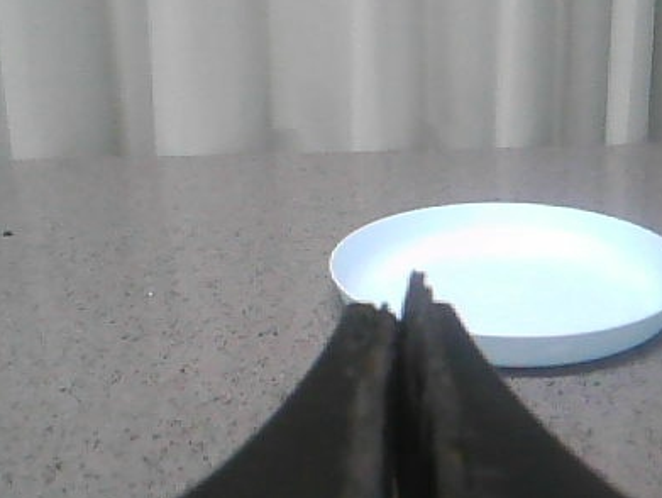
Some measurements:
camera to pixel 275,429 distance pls approximately 0.09 metres
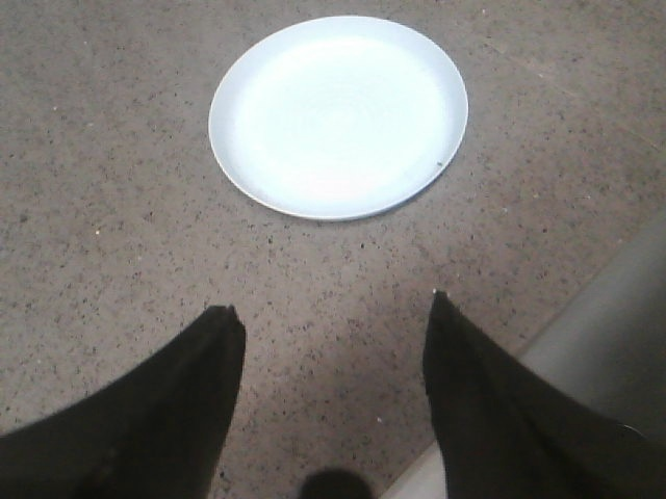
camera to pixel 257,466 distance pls approximately 0.28 metres
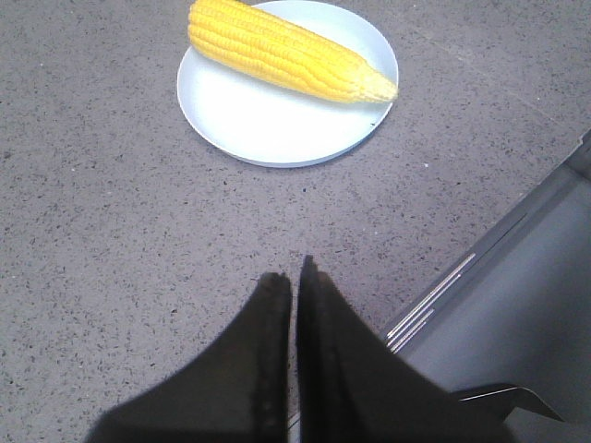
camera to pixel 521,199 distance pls approximately 0.33 metres
